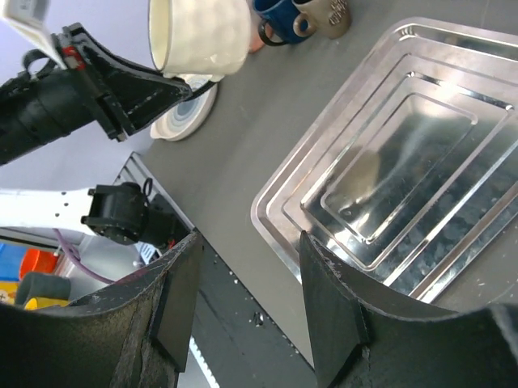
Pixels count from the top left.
### How far is the shiny silver metal tray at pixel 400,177 from the end of the gripper fingers?
0.266 m

### What left-right shift would put the TCP in line with the mug at pixel 200,36?
left: 0.050 m

### Along the approach direction, how far must the gripper still advance to reach the mug at pixel 200,36?
0.220 m

